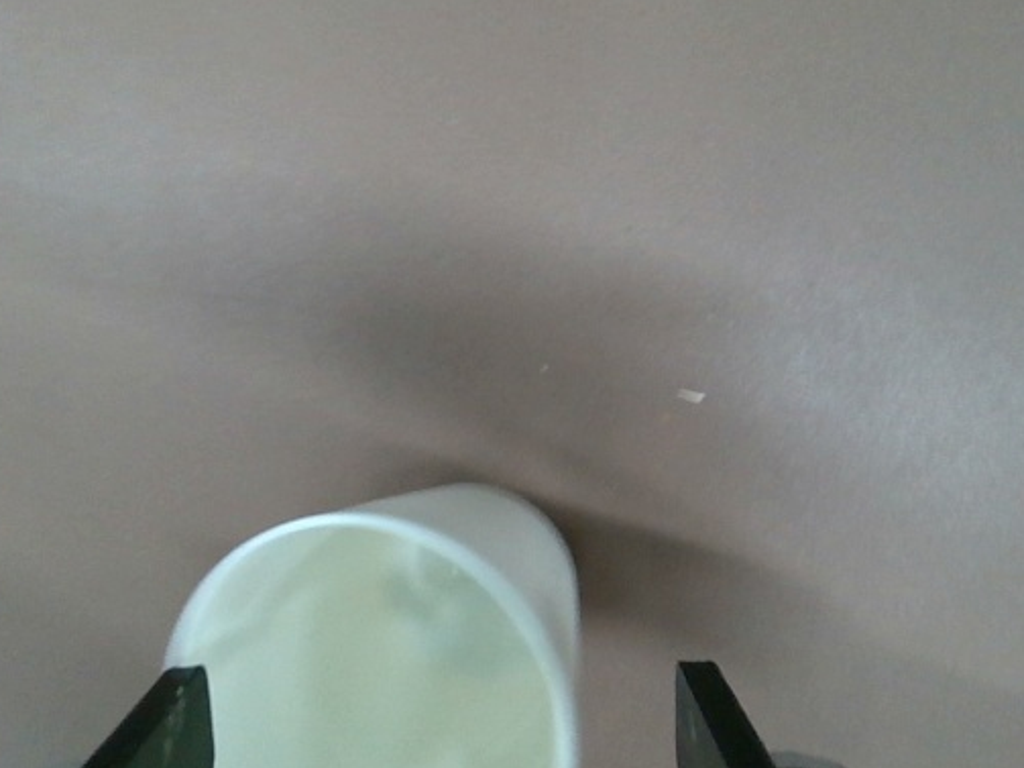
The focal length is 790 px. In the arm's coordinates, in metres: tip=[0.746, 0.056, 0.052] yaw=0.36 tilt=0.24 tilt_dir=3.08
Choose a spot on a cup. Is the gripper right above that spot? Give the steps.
Cup: pixel (383, 644)
Where the gripper would land: (495, 604)
Offset right in the picture ≈ -0.027 m
Offset up in the picture ≈ -0.009 m
Picture right, in the arm's axes = (cos(yaw), sin(yaw)) = (cos(0.36), sin(0.36)) = (0.936, 0.352)
Picture up, in the arm's axes = (-sin(yaw), cos(yaw)) = (-0.352, 0.936)
Move = offset right × picture right + offset up × picture up = -0.027 × (0.936, 0.352) + (-0.009) × (-0.352, 0.936) = (-0.022, -0.018) m
Goal = tip + move = (0.746, 0.056) + (-0.022, -0.018) = (0.724, 0.038) m
Distance to move = √((-0.022)² + (-0.018)²) = 0.028 m
Lined up (within 0.02 m)? 0.028 ≥ 0.02, so no
